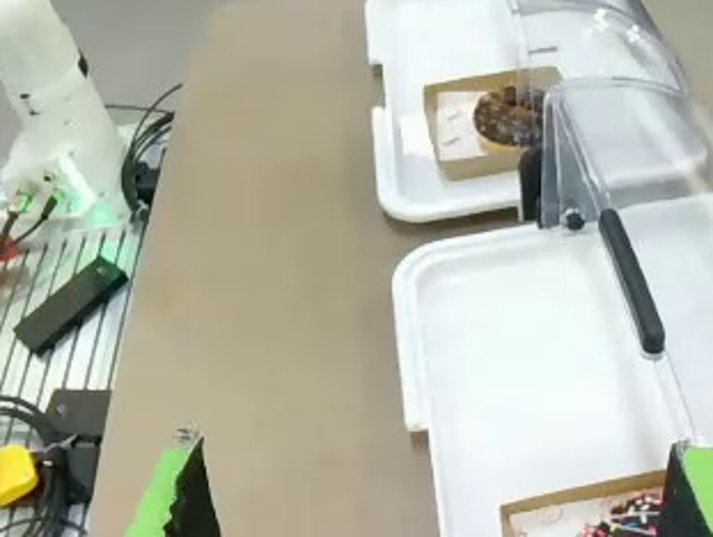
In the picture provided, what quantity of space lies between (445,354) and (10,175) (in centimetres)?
74.0

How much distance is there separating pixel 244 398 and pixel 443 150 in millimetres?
315

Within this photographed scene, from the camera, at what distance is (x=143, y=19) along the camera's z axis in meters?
3.188

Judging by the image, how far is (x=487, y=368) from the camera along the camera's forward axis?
2.007 feet

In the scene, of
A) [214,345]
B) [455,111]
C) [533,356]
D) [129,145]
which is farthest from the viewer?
[129,145]

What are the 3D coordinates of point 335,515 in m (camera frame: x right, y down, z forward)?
(-0.015, 0.172, 0.562)

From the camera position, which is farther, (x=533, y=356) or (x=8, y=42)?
(x=8, y=42)

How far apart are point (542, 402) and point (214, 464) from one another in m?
0.249

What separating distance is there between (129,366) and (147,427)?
2.95 inches

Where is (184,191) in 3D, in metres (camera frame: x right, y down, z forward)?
(-0.182, -0.080, 0.863)

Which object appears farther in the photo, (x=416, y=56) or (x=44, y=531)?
(x=416, y=56)

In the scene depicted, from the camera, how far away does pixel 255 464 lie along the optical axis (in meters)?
0.605

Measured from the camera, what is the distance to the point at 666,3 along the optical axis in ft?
8.368

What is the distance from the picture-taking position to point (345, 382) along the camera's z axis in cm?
64.2

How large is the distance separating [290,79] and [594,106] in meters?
0.506

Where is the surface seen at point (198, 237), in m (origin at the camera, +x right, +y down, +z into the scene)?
(-0.156, -0.030, 0.806)

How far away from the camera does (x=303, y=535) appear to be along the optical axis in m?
0.556

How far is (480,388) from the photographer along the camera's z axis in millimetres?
600

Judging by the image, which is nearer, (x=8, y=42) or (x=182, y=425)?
(x=182, y=425)

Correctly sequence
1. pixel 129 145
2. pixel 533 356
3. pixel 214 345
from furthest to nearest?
pixel 129 145
pixel 214 345
pixel 533 356

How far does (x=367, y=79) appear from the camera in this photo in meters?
0.938

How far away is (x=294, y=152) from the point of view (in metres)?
0.869

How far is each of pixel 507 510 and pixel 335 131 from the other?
0.493m
